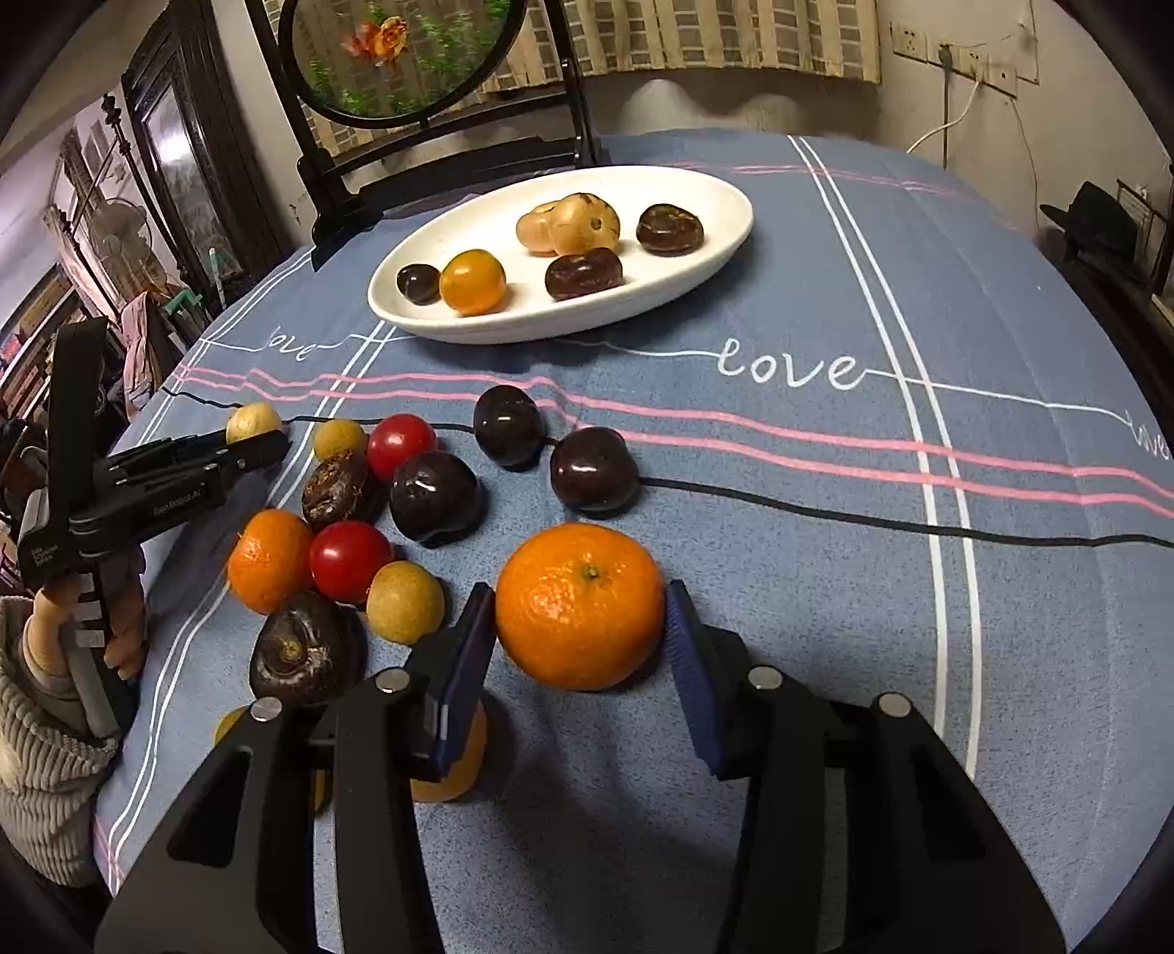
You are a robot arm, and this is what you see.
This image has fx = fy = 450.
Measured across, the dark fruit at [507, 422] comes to 2.5 cm.
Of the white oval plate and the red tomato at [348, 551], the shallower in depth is the red tomato.
